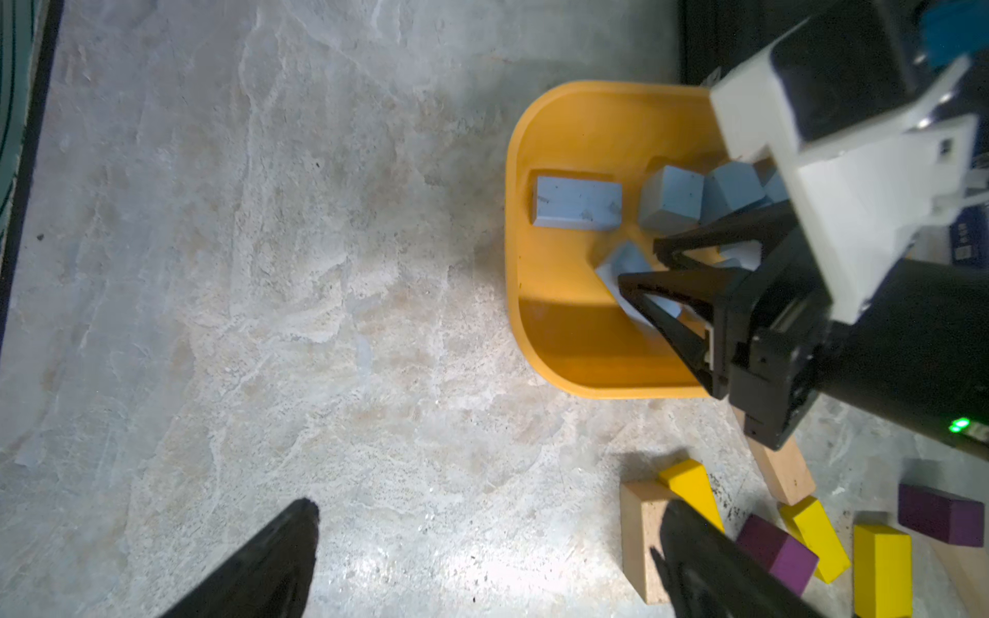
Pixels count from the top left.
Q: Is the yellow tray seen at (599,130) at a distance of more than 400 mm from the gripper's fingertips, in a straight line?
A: No.
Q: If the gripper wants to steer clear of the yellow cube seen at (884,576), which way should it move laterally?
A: Left.
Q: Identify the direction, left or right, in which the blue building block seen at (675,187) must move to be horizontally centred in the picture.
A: Left.
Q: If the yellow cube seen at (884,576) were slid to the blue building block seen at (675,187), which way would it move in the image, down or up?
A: Up.
